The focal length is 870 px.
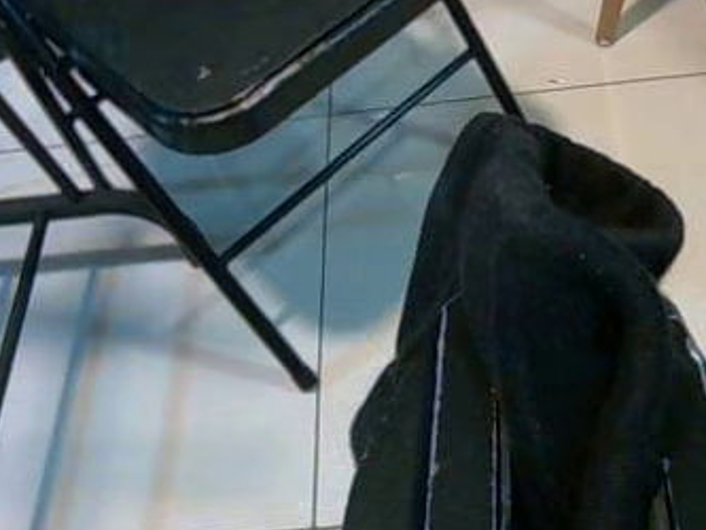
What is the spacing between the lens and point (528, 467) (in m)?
0.078

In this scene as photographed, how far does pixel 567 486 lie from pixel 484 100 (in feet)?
3.536

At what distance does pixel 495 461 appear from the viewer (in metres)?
0.074

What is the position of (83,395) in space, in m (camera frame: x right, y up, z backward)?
(-0.283, -0.136, -0.989)

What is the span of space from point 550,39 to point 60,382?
747 millimetres

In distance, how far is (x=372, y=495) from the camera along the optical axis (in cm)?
7.4

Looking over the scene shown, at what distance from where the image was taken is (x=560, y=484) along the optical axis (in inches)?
2.99

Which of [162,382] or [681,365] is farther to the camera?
[162,382]

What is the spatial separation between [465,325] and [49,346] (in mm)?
1006

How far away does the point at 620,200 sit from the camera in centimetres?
11.9

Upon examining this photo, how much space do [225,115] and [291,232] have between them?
0.411 m

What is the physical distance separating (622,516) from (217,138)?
62.8 cm

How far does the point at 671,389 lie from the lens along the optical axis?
7.7 centimetres

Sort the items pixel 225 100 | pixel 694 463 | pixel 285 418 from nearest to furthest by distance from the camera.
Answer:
pixel 694 463
pixel 225 100
pixel 285 418

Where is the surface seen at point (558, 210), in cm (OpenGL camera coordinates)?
(2.1, 0.5, -8.6)

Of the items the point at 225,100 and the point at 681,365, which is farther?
the point at 225,100

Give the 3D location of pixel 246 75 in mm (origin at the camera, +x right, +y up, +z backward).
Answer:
(-79, 145, -669)

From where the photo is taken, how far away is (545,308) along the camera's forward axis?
0.263 ft

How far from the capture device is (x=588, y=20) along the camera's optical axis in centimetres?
117.1

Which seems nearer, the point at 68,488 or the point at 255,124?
the point at 255,124

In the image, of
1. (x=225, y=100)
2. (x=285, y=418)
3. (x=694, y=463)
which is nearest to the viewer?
(x=694, y=463)

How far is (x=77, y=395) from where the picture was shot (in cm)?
99.1

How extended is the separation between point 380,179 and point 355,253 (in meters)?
0.112
